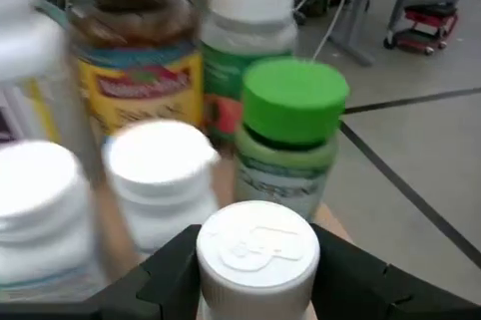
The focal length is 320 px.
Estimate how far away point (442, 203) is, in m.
1.604
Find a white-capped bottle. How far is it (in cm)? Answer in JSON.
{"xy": [257, 249], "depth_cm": 8.5}
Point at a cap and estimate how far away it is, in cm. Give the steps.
Position in the image: (252, 305)
Endpoints: (200, 266), (315, 266)
Size in the image = 315 − 200 = 115 px
True size ≈ 3.0 cm
Depth = focal length × true size / size in the image = 320 × 3.0 / 115 = 8.3 cm
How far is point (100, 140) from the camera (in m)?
0.205
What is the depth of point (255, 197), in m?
0.159
